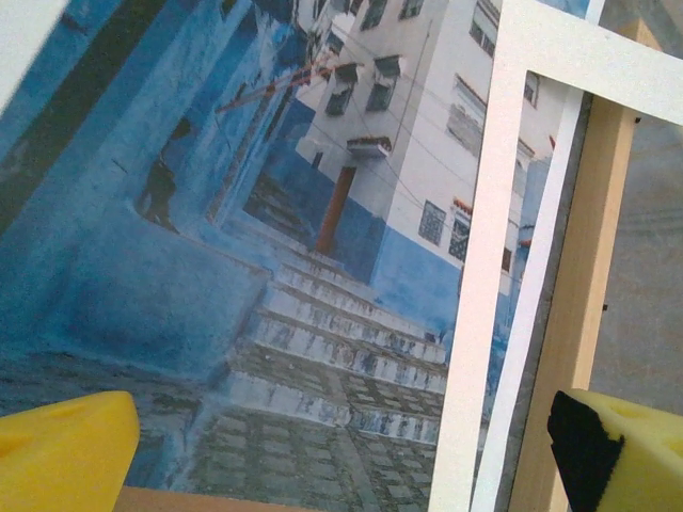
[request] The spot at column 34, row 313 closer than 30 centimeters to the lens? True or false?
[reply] True
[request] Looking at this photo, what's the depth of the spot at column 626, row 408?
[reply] 8.0 centimeters
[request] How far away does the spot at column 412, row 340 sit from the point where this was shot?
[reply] 21.7 centimeters
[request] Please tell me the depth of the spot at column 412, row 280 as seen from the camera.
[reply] 21.8 centimeters
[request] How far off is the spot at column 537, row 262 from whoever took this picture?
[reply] 27.6 centimeters
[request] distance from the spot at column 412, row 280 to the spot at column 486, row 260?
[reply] 5.9 centimeters
